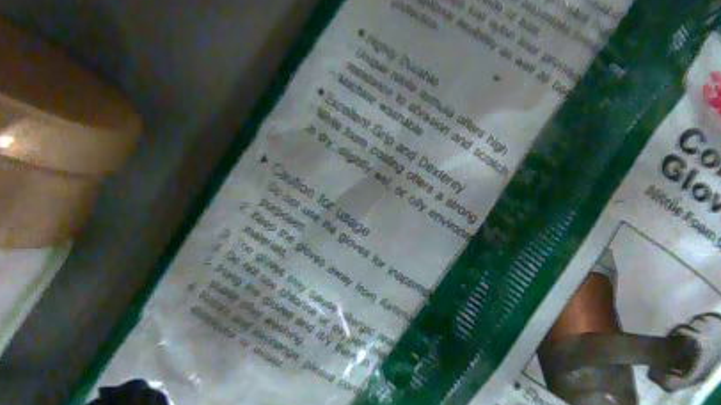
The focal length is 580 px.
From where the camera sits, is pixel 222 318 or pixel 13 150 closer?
pixel 13 150

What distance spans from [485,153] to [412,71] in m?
0.024

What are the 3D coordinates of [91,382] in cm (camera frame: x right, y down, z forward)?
(-6.3, 4.3, 14.5)

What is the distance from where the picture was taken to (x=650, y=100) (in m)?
0.118

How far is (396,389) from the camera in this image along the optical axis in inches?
5.07

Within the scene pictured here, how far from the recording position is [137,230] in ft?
0.468

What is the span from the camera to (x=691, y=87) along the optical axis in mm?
117

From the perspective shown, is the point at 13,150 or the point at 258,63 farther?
the point at 258,63

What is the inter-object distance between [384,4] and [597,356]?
90mm

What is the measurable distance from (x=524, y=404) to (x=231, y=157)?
8.6 cm

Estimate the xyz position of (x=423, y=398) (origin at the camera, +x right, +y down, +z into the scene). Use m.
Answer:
(0.014, 0.044, 0.128)

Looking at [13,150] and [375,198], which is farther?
[375,198]

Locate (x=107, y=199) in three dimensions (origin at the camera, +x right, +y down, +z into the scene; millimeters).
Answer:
(-57, -1, 141)

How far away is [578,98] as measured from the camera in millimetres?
120

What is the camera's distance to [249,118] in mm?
135

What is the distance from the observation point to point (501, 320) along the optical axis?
0.410 ft

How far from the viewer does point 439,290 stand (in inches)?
4.98

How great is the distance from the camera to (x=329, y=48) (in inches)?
4.98

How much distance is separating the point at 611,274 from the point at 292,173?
0.074m

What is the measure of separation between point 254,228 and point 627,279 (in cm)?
8.4
